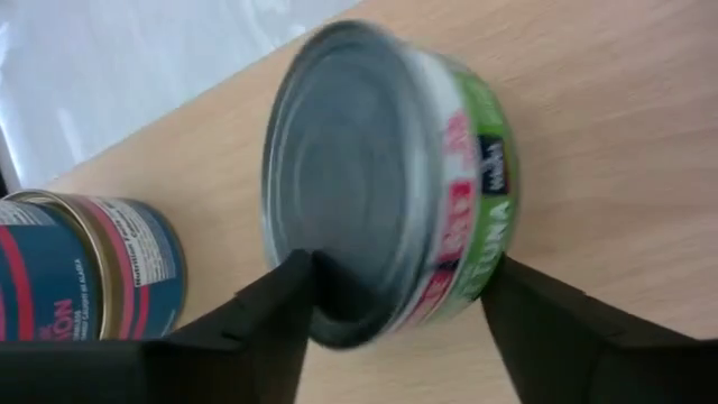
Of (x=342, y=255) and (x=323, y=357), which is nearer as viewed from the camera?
(x=342, y=255)

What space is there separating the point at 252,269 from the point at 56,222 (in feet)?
0.241

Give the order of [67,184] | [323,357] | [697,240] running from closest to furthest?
[697,240] → [323,357] → [67,184]

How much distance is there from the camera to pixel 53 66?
432 mm

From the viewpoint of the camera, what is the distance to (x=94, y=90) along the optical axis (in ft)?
1.352

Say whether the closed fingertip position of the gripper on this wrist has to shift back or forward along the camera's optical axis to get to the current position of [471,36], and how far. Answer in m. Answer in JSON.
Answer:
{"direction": "forward", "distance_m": 0.024}

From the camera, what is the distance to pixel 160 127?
18.1cm

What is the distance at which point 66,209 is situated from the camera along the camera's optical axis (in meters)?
0.139

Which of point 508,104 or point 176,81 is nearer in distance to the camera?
point 508,104

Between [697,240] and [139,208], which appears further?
[139,208]

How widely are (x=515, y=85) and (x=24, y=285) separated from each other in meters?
0.176

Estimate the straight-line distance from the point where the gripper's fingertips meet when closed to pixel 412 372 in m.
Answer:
0.053

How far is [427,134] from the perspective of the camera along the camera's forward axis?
0.078 metres

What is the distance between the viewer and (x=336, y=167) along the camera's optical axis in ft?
0.319

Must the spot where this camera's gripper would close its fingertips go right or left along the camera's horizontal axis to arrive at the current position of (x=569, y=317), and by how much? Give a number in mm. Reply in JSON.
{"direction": "right", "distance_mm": 28}

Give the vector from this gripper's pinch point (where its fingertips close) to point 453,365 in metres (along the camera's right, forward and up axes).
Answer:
(0.023, 0.023, -0.040)

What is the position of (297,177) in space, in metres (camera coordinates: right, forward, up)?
(-0.019, 0.109, 0.008)

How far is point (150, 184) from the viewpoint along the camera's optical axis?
182 millimetres

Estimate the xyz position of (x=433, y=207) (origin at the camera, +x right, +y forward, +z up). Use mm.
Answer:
(15, 77, 0)

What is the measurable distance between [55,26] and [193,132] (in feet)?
1.385

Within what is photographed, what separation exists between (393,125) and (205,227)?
12.3 cm

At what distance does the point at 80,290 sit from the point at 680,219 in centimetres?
20.1

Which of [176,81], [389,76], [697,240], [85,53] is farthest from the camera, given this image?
[85,53]

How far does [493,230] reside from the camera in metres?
0.087

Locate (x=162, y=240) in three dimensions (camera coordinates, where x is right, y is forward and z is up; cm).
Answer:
(-9.2, 16.6, -1.6)

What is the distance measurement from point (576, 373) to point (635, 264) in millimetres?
70

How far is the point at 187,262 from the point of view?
0.174 meters
